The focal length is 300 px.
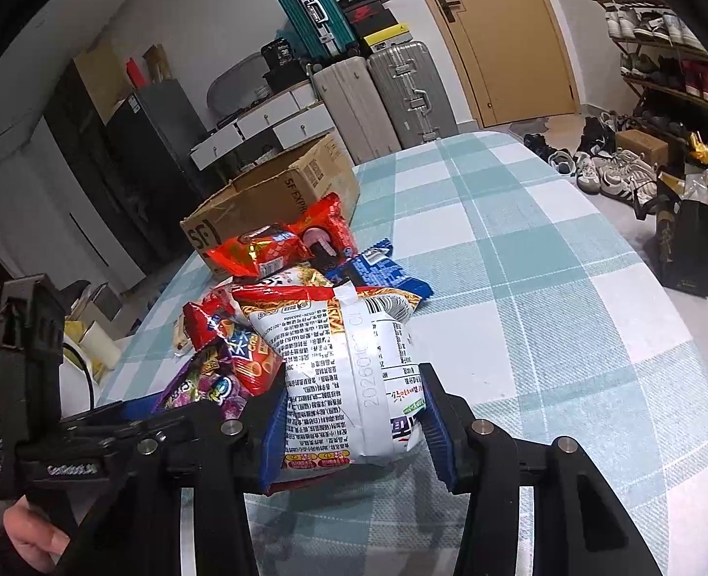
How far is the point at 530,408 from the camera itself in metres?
0.137

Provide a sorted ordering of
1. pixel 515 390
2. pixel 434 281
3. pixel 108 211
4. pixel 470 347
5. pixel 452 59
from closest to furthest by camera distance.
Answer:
pixel 515 390 < pixel 470 347 < pixel 434 281 < pixel 452 59 < pixel 108 211

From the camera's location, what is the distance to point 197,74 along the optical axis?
1697 millimetres

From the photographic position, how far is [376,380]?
102 mm

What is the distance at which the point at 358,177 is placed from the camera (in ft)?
1.816

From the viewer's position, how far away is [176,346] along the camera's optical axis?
346mm

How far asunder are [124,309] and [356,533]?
2.249 m

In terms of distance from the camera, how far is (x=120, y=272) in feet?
9.027

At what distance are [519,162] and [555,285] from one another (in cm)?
26.3

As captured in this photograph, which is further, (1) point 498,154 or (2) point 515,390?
(1) point 498,154

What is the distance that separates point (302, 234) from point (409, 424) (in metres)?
0.239

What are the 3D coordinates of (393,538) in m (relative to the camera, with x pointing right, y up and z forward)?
(0.021, -0.131, 0.113)

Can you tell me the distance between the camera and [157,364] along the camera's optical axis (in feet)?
1.167

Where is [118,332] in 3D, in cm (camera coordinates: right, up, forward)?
(-123.2, -22.5, 117.9)

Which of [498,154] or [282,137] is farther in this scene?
[282,137]

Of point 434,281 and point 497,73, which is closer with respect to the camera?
point 434,281

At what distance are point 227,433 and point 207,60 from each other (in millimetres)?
2687

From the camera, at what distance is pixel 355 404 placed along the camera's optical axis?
0.326 ft

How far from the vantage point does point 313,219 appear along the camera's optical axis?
29.7cm

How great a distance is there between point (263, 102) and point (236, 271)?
78.94 inches

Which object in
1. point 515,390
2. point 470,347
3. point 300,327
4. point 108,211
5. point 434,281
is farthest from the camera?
point 108,211

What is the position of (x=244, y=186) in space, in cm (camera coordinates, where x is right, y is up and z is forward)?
(-20.5, 19.2, 50.8)

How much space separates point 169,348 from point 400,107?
6.261 feet
